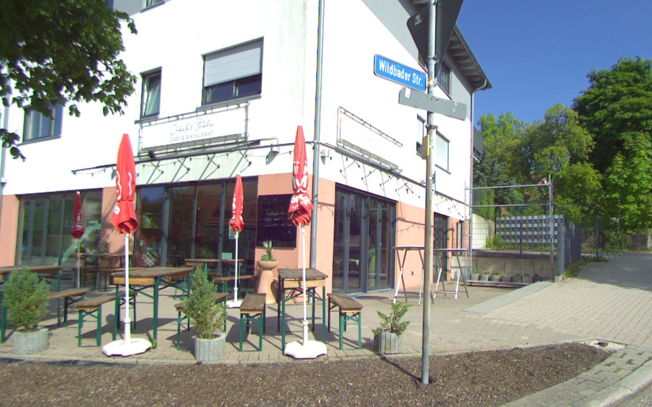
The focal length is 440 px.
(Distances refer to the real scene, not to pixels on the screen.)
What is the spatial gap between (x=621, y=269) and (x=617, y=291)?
13.7 ft

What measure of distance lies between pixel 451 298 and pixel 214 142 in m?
6.24

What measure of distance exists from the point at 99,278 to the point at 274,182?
5631 mm

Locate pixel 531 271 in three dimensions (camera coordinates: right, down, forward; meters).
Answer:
(7.29, 2.32, 15.58)

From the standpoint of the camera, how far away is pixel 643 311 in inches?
272

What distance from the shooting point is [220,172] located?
981 centimetres

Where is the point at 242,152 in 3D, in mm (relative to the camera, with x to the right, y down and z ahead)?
(-1794, -1032, 9495)

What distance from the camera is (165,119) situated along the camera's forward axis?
10942 mm

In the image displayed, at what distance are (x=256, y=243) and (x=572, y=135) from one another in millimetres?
22412

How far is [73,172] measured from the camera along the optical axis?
1279cm

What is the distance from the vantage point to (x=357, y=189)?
35.0 ft

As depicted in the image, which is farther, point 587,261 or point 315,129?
point 587,261

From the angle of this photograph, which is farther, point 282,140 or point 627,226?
point 627,226

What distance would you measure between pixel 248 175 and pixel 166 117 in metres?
3.02

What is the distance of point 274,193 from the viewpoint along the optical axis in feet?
29.3

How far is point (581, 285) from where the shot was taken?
32.6 feet

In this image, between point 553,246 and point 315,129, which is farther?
point 553,246

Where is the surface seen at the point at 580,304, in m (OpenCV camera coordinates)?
(4.32, 1.66, 7.45)

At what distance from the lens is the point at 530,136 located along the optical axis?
87.9 ft

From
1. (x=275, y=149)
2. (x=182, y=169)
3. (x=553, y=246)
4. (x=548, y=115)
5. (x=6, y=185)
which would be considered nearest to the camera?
(x=275, y=149)

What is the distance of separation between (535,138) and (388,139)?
1782 centimetres

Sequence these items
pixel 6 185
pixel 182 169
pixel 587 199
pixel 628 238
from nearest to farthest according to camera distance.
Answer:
pixel 182 169
pixel 6 185
pixel 628 238
pixel 587 199

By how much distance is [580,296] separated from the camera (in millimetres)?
8273
